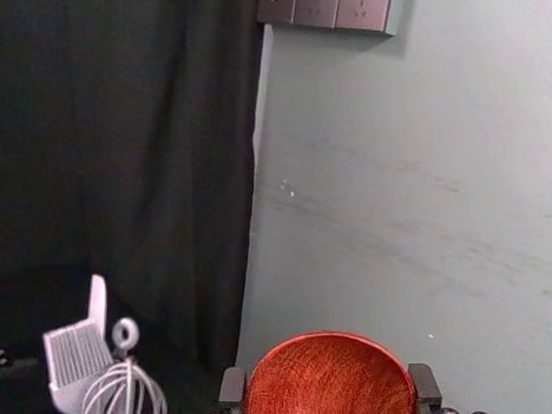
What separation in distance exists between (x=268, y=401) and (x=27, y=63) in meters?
0.705

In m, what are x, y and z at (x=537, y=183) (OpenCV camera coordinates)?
(0.337, -0.030, 0.583)

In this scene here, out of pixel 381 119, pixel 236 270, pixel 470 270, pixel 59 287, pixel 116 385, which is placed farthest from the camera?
pixel 236 270

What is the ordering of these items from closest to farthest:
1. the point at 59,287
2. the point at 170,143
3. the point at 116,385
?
the point at 116,385 < the point at 59,287 < the point at 170,143

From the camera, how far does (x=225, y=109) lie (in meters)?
0.854

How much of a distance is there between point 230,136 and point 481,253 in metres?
0.479

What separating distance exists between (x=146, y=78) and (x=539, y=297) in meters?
0.682

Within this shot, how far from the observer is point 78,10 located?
70.3cm

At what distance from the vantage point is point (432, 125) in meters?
0.667

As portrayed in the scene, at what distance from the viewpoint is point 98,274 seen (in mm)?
884

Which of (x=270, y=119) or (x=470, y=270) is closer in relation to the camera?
(x=470, y=270)

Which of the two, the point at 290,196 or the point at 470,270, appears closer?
the point at 470,270

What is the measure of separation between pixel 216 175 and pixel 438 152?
412mm

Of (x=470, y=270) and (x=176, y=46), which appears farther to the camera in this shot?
(x=176, y=46)

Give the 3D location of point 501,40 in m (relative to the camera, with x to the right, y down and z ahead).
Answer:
(0.292, -0.215, 0.587)

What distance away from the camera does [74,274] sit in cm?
81.7

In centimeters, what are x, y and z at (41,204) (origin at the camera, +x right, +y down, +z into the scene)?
(-38.6, -0.4, 78.1)

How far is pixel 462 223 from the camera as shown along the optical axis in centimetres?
65.8

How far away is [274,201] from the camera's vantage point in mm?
904

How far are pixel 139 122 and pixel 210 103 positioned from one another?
0.422 ft

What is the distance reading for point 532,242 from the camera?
0.596 m

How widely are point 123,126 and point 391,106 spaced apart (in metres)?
0.443

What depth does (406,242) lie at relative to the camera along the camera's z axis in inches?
28.48
